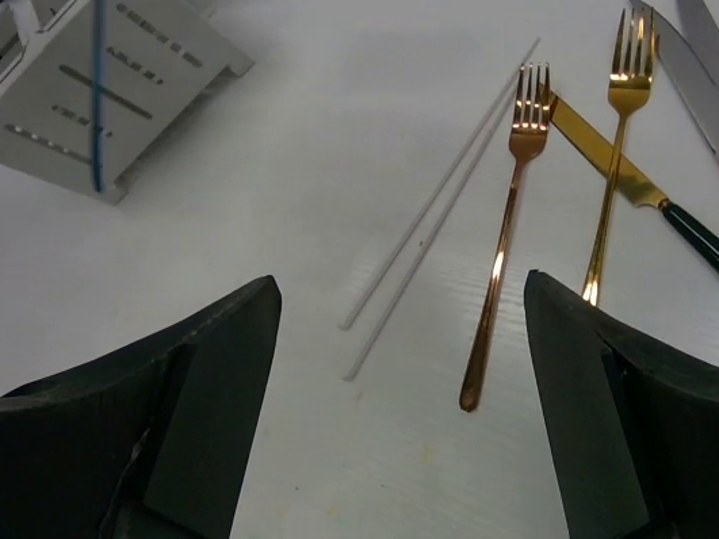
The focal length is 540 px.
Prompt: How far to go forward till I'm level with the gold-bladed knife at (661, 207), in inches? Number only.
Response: 4.2

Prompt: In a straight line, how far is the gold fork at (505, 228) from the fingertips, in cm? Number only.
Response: 18.2

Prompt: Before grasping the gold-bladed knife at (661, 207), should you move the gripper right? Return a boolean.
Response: true

